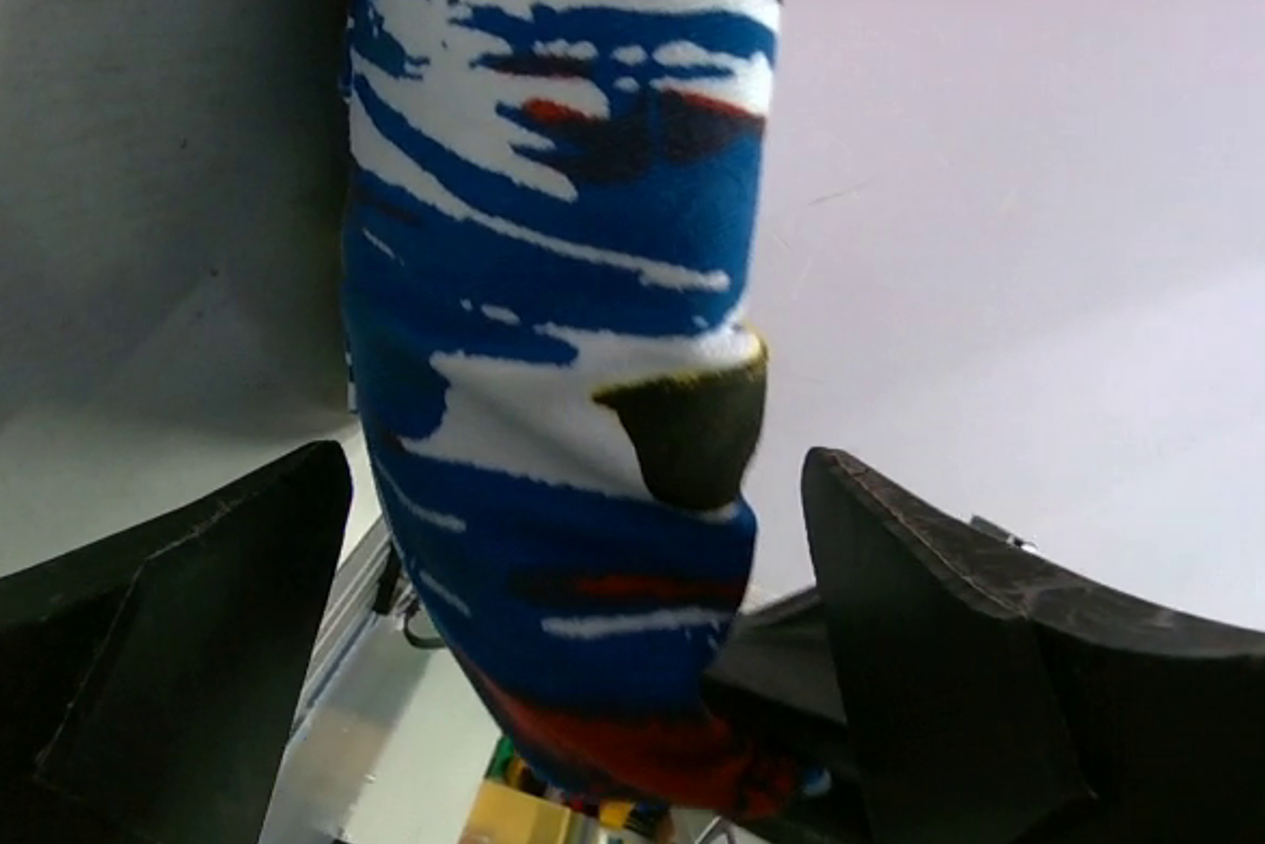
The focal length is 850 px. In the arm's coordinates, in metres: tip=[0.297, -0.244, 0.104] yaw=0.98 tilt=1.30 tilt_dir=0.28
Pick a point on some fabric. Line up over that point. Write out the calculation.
Fabric: pixel (558, 74)
Spot straight below the gripper: (137, 297)
Offset right in the image ≈ 0.048 m
Offset up in the image ≈ 0.050 m
Image right, in the arm's axes = (cos(yaw), sin(yaw)) = (cos(0.98), sin(0.98)) = (0.557, 0.830)
Image up, in the arm's axes = (-sin(yaw), cos(yaw)) = (-0.830, 0.557)
Move = offset right × image right + offset up × image up = 0.048 × (0.557, 0.830) + 0.050 × (-0.830, 0.557) = (-0.015, 0.068) m
New position = tip + move = (0.297, -0.244) + (-0.015, 0.068) = (0.282, -0.176) m
Length of the move = √((-0.015)² + 0.068²) = 0.070 m
Lined up before moving (within 0.02 m)? 0.070 ≥ 0.02, so no
